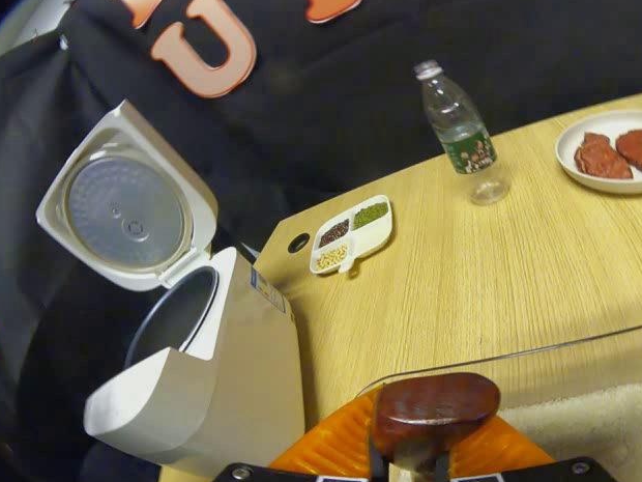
Which would the camera see as farther away: the wooden spoon seen at (433, 409) or the rice cooker seen at (207, 381)?
[A] the wooden spoon
[B] the rice cooker
Answer: B
Guess how far the spot at pixel (280, 245) is from the lens.
[A] 31 in
[B] 46 in
Answer: A
How far into the scene is the spot at pixel (319, 24), counting from the camera?
[A] 12 in
[B] 21 in
Answer: B
